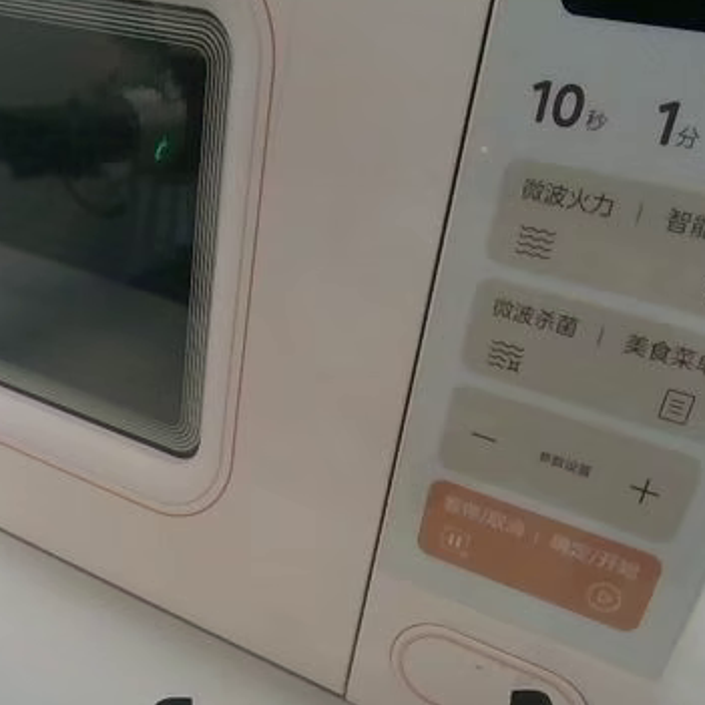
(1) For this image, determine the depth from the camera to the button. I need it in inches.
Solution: 8.6
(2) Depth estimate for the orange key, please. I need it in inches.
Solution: 7.8
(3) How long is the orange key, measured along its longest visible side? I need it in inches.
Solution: 2.3
